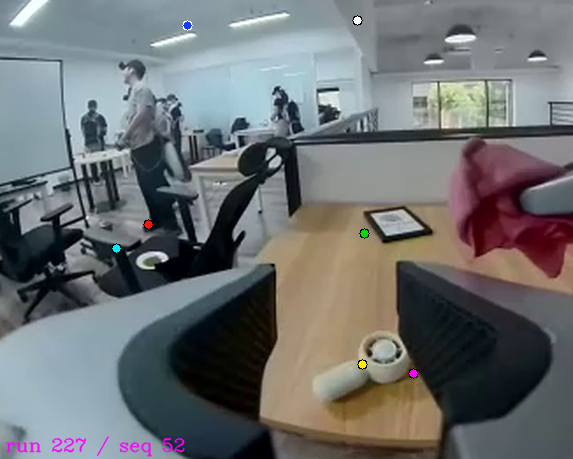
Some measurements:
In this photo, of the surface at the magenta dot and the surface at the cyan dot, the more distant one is the surface at the cyan dot.
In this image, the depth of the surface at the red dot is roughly 3.0 meters.
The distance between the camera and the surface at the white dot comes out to 2.4 meters.
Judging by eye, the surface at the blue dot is 4.7 meters from the camera.
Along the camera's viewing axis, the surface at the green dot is 0.8 meters out.
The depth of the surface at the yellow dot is 0.4 meters.
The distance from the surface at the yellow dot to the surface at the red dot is 3.1 meters.
